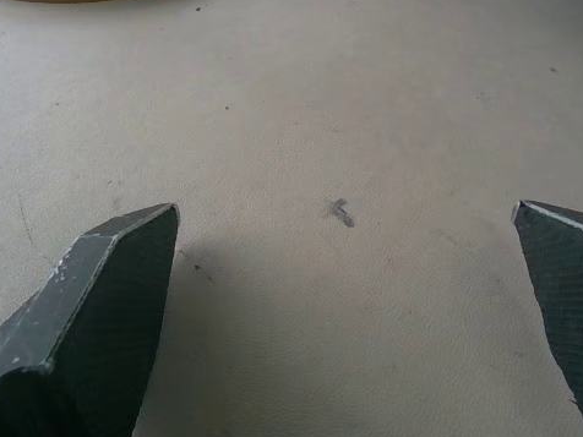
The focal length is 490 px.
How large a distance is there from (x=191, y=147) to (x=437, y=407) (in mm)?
87

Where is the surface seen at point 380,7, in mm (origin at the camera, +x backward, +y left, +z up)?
(-187, -36, 85)

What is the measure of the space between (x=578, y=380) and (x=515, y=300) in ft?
0.084

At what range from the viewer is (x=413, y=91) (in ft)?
0.500

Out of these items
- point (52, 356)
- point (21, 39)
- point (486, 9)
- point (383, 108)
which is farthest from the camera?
point (486, 9)

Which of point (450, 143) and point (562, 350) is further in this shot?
point (450, 143)

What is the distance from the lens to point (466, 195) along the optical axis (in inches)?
4.86

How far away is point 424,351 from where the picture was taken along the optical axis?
9.6 centimetres

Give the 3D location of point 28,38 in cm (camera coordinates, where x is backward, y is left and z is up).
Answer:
(-16.7, 9.2, 6.3)

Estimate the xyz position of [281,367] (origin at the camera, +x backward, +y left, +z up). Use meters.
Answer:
(-0.095, 0.002, -0.029)

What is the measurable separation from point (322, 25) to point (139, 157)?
0.089 meters

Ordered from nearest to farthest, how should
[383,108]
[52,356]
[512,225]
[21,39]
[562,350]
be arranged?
[52,356] < [562,350] < [512,225] < [383,108] < [21,39]

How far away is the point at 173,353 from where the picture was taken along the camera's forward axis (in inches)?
3.78

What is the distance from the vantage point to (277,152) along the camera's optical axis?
0.130 meters

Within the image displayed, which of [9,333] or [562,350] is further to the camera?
[562,350]

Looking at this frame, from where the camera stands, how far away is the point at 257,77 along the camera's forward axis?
0.152 metres

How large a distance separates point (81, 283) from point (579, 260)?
77 mm

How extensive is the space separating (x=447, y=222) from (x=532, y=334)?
0.104 ft

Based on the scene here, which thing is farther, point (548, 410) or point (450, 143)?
point (450, 143)

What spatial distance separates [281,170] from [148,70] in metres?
0.063

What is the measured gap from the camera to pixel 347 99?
0.147 metres

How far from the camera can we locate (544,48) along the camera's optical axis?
0.174 m

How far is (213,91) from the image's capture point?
0.147m
